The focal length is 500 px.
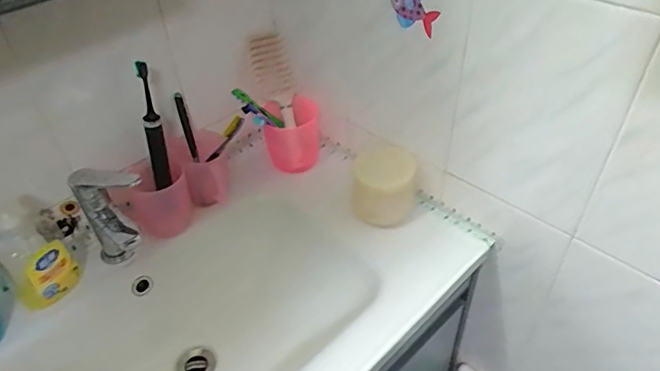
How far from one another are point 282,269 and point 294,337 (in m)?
0.127

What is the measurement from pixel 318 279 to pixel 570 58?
1.617 ft

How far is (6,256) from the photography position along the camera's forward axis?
2.140 feet

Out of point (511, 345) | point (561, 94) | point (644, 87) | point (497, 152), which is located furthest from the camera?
point (511, 345)

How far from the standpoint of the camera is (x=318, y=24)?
0.800 metres

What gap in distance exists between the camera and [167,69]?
0.786 meters

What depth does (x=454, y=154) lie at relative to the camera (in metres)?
0.726

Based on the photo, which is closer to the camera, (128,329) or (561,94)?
(561,94)

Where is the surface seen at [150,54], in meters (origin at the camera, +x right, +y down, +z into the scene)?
(-0.258, -0.188, 0.716)

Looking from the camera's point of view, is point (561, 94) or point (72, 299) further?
point (72, 299)

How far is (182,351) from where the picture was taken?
0.794 m

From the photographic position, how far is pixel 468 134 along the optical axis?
684 mm

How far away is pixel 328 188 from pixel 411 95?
23.1 cm

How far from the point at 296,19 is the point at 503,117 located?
376 millimetres

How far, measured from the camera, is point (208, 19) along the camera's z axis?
2.510 ft

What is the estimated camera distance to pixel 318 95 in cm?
90.0

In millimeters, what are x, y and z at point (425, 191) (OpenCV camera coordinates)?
(154, 9, 810)

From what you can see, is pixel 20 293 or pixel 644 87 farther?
pixel 20 293

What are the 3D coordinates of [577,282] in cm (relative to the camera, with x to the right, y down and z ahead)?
(33.8, 13.3, 68.3)

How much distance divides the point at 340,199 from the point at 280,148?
0.448 ft

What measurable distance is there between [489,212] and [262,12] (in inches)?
19.17

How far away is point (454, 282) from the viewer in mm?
700

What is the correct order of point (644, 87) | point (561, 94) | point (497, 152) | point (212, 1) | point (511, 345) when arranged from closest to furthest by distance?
point (644, 87)
point (561, 94)
point (497, 152)
point (212, 1)
point (511, 345)
